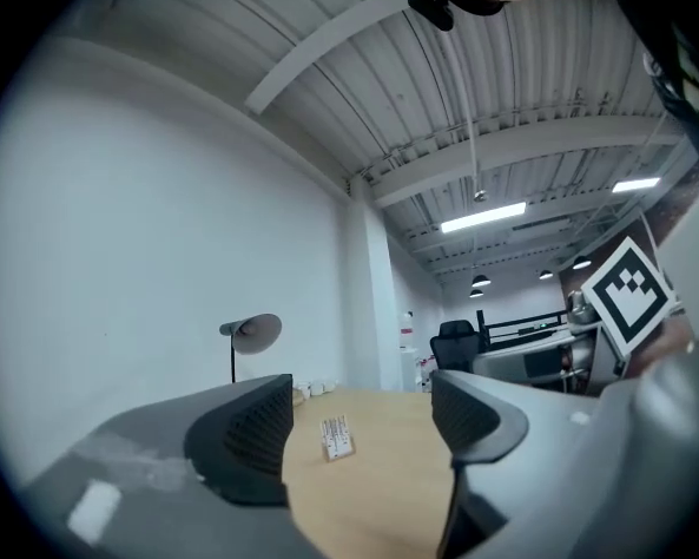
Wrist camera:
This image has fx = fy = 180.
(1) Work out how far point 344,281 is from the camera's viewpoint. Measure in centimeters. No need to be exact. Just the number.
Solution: 166
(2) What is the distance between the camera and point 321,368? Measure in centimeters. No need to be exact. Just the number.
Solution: 119
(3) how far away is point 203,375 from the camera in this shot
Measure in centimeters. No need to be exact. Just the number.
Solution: 62
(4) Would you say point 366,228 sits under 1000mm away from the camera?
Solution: no
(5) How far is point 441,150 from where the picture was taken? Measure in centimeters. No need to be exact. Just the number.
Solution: 158
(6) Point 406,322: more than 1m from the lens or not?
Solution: yes
